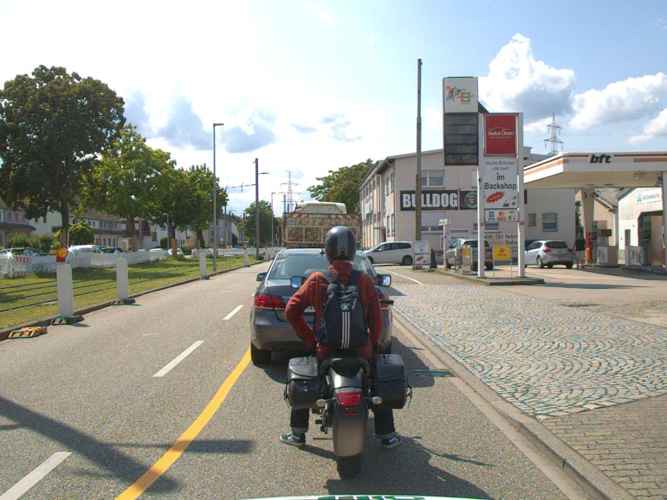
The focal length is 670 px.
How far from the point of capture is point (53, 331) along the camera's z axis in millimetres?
12956

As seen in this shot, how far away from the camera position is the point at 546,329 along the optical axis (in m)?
11.2

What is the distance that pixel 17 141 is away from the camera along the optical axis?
3890 centimetres

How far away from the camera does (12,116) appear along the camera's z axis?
4054 centimetres

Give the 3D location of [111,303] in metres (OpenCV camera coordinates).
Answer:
(-5.96, 1.36, 18.15)

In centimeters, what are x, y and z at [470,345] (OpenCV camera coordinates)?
(208, 139, 1027)

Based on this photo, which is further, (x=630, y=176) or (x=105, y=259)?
(x=105, y=259)

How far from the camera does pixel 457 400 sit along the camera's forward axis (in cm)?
686

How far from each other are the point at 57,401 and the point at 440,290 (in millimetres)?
15828

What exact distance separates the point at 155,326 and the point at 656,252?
24823 millimetres

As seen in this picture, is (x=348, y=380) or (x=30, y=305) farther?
(x=30, y=305)

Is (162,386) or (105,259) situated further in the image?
(105,259)

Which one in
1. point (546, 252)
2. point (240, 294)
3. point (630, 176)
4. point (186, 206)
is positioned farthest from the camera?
point (186, 206)

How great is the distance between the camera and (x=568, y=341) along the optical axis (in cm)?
980

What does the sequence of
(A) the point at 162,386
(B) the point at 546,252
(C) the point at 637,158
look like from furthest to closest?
(B) the point at 546,252
(C) the point at 637,158
(A) the point at 162,386

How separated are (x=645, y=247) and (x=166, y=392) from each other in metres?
28.6

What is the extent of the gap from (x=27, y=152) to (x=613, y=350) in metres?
36.8

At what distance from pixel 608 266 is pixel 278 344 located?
29.5 metres

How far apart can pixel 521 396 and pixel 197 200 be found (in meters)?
69.9

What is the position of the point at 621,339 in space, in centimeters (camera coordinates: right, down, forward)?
(427, 126, 996)

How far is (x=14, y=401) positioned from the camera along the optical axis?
6.82 meters

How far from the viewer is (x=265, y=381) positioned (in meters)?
7.73

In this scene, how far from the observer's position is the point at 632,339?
9.90 m
